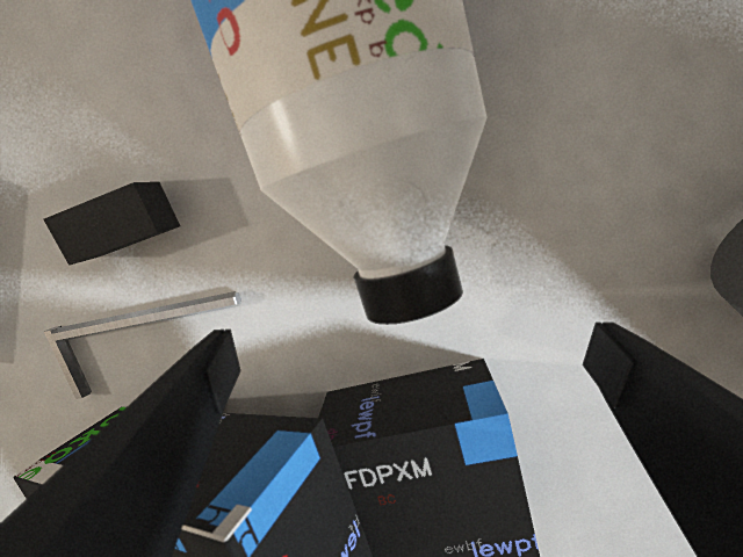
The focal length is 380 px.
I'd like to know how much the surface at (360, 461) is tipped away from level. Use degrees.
0
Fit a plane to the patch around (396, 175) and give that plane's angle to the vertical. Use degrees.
55
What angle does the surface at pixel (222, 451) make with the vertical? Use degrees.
0
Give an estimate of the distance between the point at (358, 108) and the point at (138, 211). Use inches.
3.9
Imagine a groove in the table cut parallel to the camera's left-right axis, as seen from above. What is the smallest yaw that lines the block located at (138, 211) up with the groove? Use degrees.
19
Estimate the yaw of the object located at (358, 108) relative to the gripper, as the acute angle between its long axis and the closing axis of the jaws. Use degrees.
74
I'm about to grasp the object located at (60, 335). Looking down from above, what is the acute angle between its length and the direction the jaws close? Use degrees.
12
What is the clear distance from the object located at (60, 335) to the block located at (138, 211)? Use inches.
1.0
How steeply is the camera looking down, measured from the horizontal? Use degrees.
74
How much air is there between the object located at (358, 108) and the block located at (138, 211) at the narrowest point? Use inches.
2.0
